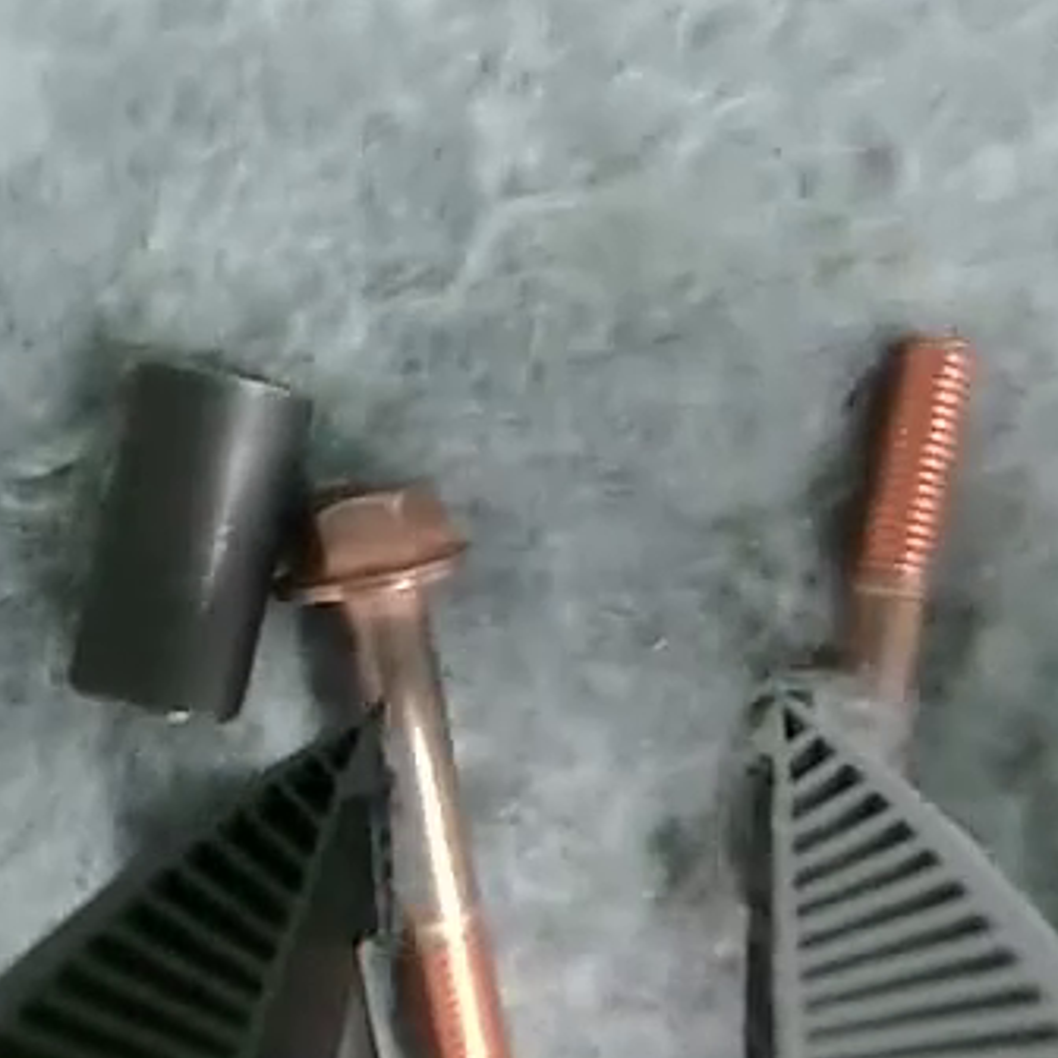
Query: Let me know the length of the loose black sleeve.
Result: Roughly 3.3 centimetres at its longest.
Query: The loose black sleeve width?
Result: I'd estimate 2.0 centimetres.
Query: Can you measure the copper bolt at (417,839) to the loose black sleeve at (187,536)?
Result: Around 3.9 centimetres.
